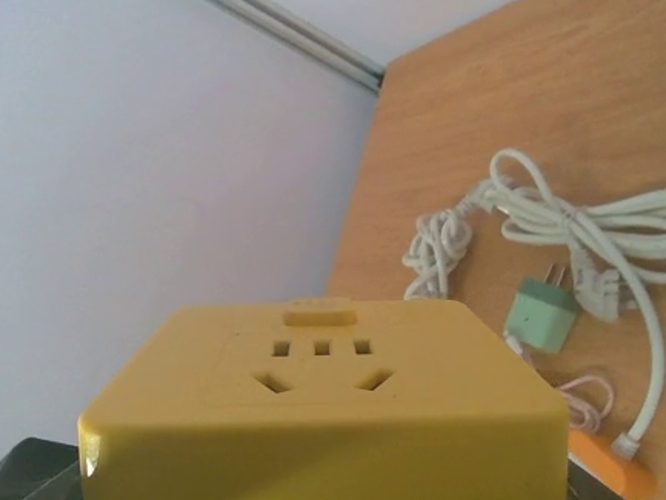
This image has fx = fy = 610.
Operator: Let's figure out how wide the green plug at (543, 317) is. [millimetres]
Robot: Around 44 millimeters, I'd say.
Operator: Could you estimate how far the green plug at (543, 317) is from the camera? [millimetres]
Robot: It's 423 millimeters away.
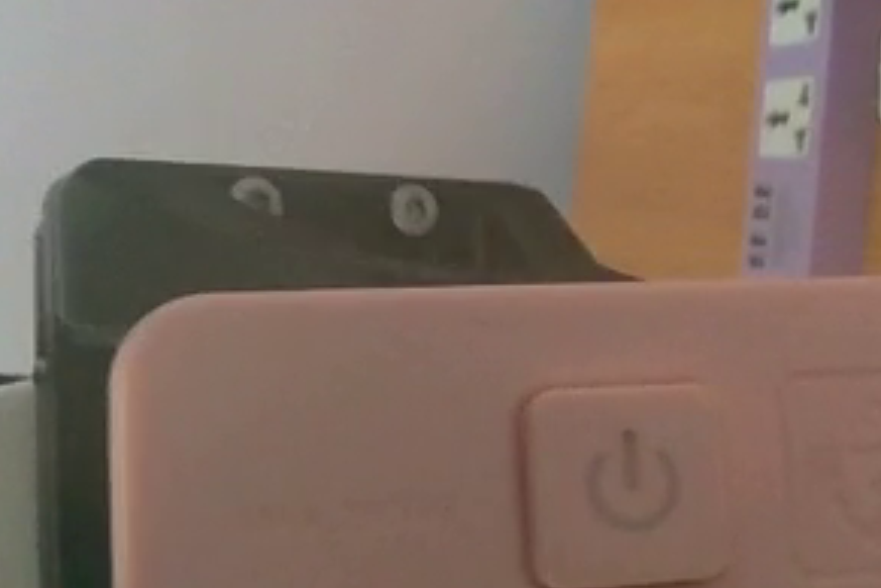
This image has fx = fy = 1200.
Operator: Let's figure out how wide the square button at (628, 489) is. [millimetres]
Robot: Around 12 millimeters, I'd say.
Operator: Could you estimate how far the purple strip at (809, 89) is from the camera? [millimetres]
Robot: It's 506 millimeters away.
